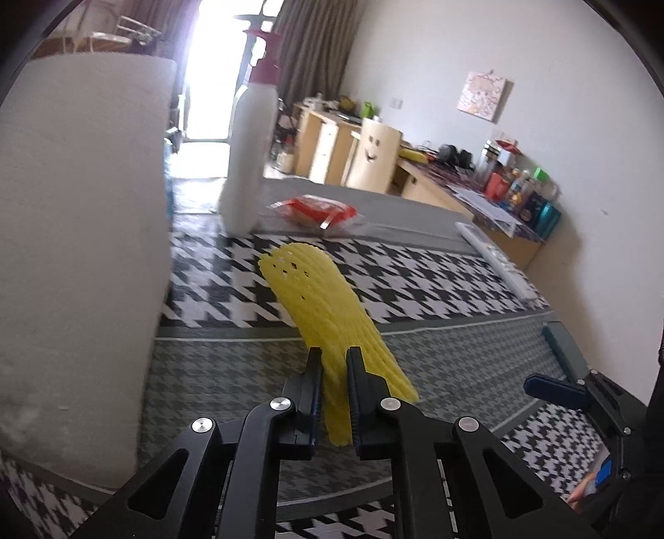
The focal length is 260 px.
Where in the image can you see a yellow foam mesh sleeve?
[328, 307]

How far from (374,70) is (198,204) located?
274.2 cm

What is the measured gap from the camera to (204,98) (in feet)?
7.88

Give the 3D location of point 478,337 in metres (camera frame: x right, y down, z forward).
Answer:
(0.142, 0.048, 0.221)

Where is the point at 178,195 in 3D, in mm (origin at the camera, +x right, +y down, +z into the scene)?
(-200, -119, 268)

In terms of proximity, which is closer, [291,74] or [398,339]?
[398,339]

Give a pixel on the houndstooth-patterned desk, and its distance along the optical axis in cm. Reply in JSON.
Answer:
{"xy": [436, 281], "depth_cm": 27.1}

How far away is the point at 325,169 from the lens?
1.65 metres

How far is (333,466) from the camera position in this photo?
11.4 cm

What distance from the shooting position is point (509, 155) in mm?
846

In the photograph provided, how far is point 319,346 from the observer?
4.49 inches

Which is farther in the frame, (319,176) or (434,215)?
(319,176)

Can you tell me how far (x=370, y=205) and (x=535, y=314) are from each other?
0.31 metres

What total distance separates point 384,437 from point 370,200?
379 mm

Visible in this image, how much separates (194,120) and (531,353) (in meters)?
4.01

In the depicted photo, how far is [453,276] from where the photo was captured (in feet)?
0.96

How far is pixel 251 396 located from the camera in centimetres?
13.2

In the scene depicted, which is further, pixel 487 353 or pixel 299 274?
pixel 487 353

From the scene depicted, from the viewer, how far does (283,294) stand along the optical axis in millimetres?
128
